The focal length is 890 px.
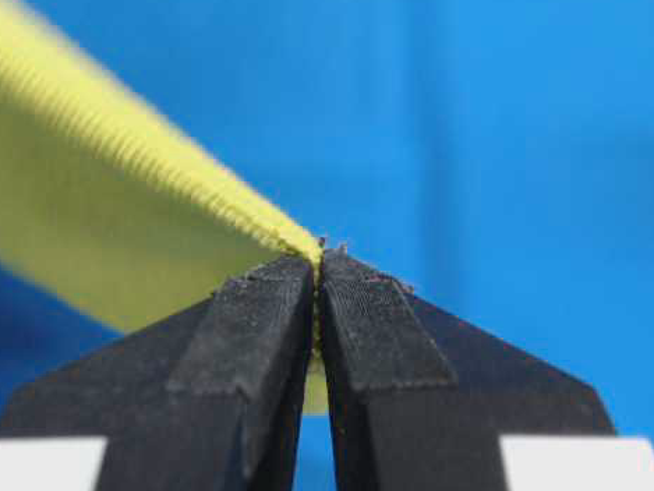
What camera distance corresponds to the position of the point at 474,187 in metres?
0.327

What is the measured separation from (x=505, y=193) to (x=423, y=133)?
38mm

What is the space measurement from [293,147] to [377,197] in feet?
0.117

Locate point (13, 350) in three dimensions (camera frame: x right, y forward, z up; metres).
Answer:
(-0.104, 0.292, -0.035)

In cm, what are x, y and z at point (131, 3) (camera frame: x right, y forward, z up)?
(-7.6, 34.3, 9.4)

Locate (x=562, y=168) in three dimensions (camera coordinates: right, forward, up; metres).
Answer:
(0.087, 0.331, 0.029)

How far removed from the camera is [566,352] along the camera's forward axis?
30.9cm

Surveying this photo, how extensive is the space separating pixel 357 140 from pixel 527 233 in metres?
0.071

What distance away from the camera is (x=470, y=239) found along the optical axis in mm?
320

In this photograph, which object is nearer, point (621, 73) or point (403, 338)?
point (403, 338)

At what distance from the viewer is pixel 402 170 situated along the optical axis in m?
0.327

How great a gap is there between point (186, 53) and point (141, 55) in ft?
0.055

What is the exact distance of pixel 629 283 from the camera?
0.319m

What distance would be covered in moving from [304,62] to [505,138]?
0.081 meters

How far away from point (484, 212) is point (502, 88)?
5.2 cm

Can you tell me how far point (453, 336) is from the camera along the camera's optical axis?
0.330 ft

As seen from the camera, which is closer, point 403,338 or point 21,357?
point 403,338

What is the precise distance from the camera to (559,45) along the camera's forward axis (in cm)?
34.8

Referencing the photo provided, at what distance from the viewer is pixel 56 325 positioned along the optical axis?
0.294 meters

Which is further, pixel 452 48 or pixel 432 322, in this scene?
pixel 452 48

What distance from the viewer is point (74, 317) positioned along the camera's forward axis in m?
0.295
